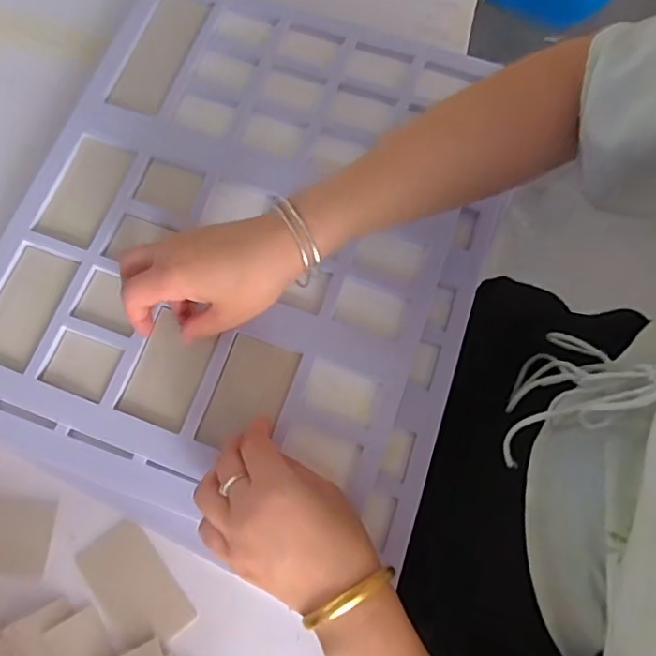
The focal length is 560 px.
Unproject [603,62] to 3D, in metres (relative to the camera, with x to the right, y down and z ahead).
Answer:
(0.148, -0.145, 0.326)

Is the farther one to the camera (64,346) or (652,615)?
(64,346)

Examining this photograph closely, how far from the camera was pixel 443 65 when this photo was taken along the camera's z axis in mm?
524

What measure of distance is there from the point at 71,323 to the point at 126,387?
0.07m

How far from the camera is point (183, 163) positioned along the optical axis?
0.47 meters

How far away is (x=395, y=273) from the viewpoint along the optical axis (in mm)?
467

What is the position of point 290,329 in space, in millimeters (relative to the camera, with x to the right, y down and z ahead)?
(-30, 1, 437)

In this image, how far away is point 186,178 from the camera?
0.47 meters

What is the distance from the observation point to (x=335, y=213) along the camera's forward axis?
1.166 ft

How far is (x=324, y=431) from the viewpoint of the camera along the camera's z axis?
425 mm

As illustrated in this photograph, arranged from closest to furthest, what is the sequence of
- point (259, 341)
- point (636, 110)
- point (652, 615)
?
point (652, 615), point (636, 110), point (259, 341)

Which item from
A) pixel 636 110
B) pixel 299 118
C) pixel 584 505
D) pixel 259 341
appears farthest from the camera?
pixel 299 118

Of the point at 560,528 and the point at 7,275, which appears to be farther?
the point at 7,275

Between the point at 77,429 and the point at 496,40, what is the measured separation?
5.033ft

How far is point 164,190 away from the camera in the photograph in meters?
0.47

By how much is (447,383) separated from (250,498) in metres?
0.19

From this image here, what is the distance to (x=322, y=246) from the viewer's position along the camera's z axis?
35.5 centimetres

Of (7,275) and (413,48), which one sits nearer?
(7,275)

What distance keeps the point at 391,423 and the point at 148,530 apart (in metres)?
0.20

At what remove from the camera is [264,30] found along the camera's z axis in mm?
524

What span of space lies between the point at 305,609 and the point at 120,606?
168mm

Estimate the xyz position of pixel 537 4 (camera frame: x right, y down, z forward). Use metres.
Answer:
(0.501, -0.788, 1.433)

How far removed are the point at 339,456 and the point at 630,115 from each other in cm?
27.6
